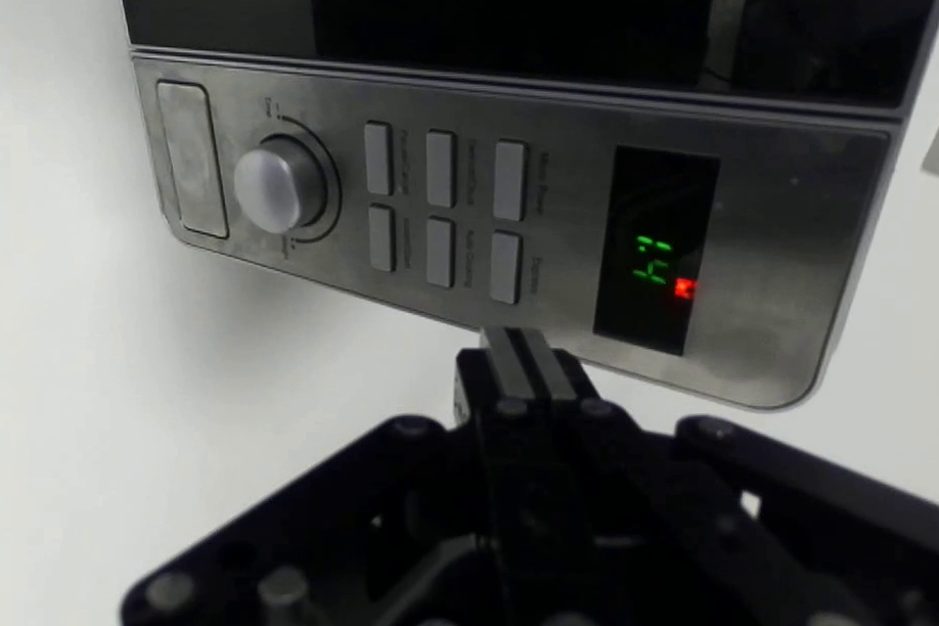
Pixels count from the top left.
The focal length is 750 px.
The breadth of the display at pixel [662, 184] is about 22 mm.
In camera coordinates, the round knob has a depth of 237 mm.
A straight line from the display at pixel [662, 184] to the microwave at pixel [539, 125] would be 33 mm long.
